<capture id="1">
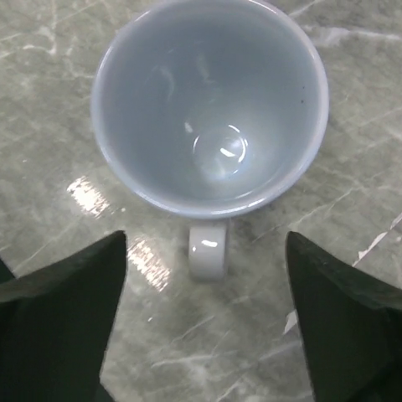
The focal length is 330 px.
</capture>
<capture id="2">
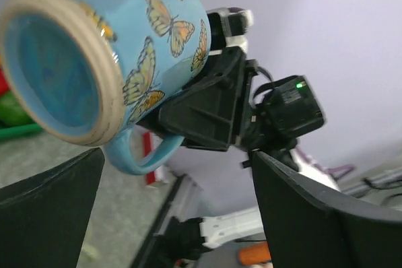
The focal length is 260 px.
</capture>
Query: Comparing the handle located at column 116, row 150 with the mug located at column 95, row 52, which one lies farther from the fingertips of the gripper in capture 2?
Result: the mug
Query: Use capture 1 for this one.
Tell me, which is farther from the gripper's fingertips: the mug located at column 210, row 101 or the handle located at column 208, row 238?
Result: the mug
